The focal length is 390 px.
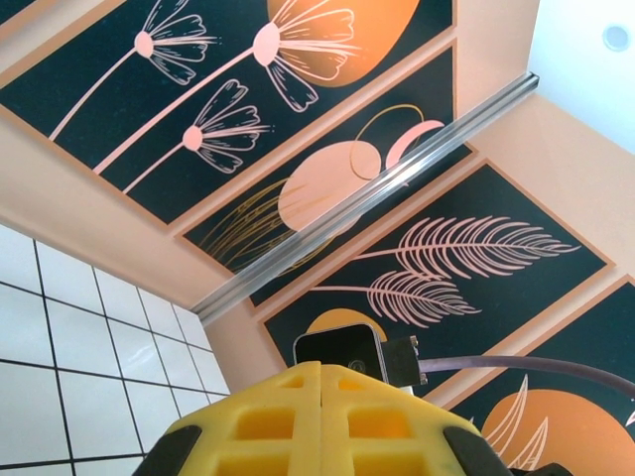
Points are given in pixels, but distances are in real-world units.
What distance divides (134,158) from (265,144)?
20.9 cm

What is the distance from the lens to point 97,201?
0.577m

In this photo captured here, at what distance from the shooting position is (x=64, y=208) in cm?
55.7

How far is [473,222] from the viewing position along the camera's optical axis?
0.821 metres

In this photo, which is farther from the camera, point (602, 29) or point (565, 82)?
point (565, 82)

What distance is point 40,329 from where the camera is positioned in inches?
17.08

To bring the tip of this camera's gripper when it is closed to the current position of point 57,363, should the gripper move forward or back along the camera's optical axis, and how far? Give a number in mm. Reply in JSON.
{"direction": "forward", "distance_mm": 331}

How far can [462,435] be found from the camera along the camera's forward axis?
0.061 meters

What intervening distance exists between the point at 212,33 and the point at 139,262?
0.418 m

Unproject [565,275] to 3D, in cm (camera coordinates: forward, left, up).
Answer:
(72.4, -46.5, -6.5)

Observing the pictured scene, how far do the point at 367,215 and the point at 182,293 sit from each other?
0.443 meters

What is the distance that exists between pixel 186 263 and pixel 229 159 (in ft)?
0.826

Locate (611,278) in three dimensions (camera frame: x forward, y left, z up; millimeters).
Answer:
(698, -532, -68)

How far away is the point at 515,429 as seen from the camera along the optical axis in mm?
649

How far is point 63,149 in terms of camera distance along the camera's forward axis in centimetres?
49.7

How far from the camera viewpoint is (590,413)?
629 mm

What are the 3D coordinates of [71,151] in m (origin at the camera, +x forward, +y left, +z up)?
(0.504, 0.316, 0.115)

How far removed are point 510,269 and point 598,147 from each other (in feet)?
1.074

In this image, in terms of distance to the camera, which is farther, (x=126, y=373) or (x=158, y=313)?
(x=158, y=313)

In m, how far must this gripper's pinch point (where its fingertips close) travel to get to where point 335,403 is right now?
0.023

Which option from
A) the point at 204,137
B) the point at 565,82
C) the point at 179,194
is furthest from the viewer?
the point at 565,82

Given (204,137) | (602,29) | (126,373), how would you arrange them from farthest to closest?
(602,29) → (204,137) → (126,373)

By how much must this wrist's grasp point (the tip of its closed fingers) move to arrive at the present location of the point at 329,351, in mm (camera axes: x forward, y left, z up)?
(99, -6, -20)

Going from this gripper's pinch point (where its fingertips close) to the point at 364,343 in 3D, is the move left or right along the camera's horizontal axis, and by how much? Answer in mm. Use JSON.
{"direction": "right", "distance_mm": 23}

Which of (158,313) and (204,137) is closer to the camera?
(204,137)

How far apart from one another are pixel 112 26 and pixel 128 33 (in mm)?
17

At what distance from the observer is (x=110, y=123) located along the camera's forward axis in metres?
0.504
